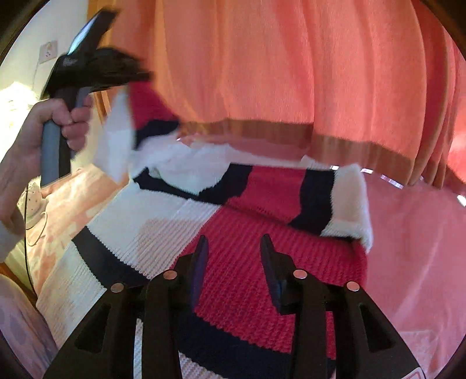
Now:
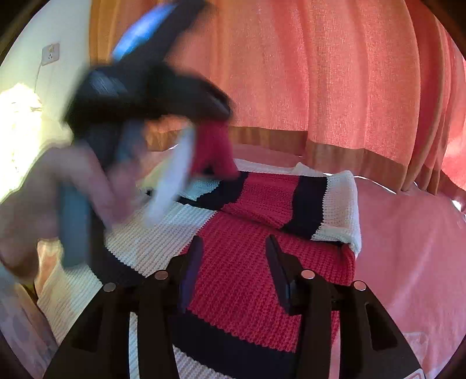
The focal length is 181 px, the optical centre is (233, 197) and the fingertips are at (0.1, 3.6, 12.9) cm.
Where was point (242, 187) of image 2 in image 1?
[246, 181]
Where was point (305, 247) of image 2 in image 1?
[315, 243]
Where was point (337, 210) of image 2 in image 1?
[346, 205]
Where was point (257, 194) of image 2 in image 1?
[262, 187]
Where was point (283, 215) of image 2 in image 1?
[290, 210]
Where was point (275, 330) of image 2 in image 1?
[285, 332]
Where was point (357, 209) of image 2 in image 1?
[366, 203]
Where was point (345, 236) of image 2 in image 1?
[357, 231]
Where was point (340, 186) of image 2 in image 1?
[347, 180]
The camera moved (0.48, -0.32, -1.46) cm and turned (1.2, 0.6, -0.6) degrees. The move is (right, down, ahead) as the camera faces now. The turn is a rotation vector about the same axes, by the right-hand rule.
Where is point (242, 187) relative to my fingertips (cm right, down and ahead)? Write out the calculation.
In image 1: (246, 181)
Lens distortion: small
Without the rotation = (246, 181) rotated by (-1.2, -0.6, 0.6) degrees = (244, 185)
Disparity in x = 244 − 242 = 2 px, too small to triangulate
Depth by eye ≈ 34.8 cm
Right of the camera = (x − centre x) × depth / focal length = (242 − 233) × 34.8 / 181 = 1.7 cm
Down from the camera = (y − centre y) × depth / focal length = (187 − 197) × 34.8 / 181 = -1.9 cm
Offset = (right, down, depth) − fingertips = (1.7, -1.9, 34.8) − (0.1, 3.6, 12.9) = (1.6, -5.5, 21.9) cm
Would the fingertips close on that exact spot? no
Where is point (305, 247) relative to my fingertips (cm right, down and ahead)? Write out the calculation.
In image 1: (315, 243)
Lens distortion: too large to triangulate
Depth by eye ≈ 23.0 cm
Right of the camera ≈ 10.1 cm
Down from the camera ≈ 7.0 cm
Offset = (right, down, depth) − fingertips = (10.1, 7.0, 23.0) − (0.1, 3.6, 12.9) = (10.0, 3.4, 10.1) cm
Would the fingertips close on that exact spot? no
